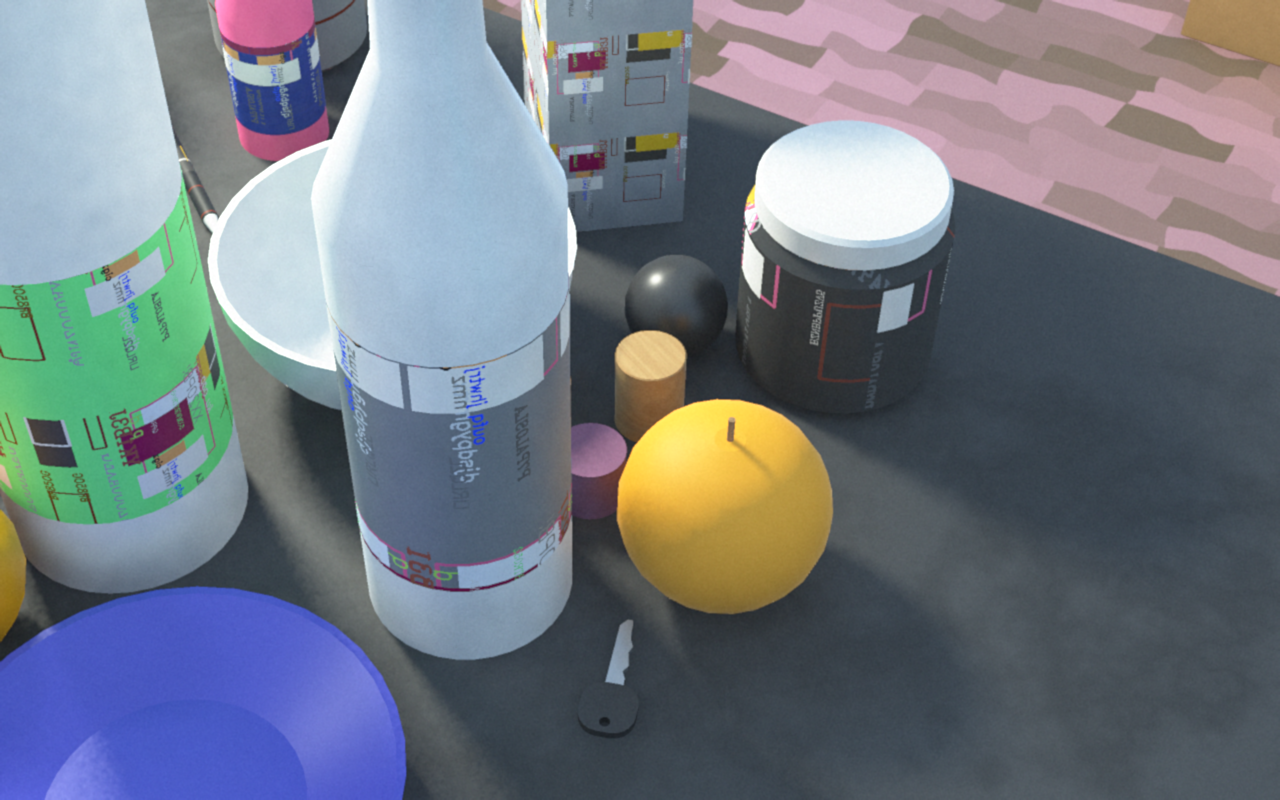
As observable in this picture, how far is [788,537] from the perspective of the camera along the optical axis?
0.616 metres

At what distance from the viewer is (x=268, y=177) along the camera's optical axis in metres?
0.735

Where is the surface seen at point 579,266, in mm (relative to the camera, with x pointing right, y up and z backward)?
(-27, 59, -787)

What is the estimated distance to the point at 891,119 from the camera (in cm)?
224.7

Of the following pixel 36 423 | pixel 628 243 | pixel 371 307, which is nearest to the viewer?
pixel 371 307

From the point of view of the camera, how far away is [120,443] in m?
0.605

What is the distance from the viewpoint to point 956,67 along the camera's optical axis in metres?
2.325

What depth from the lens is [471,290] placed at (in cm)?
51.3

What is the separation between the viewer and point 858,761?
616 millimetres

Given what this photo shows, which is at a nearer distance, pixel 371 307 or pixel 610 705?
pixel 371 307

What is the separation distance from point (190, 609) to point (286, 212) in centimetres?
19.4

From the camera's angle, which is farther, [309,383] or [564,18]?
[564,18]

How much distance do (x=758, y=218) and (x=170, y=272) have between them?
0.753 ft

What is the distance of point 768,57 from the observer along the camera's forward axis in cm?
233.1

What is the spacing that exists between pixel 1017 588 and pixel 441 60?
1.036 feet

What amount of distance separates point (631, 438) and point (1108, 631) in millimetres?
198

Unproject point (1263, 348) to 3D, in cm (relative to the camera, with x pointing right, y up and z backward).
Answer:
(26.5, 2.2, -76.0)
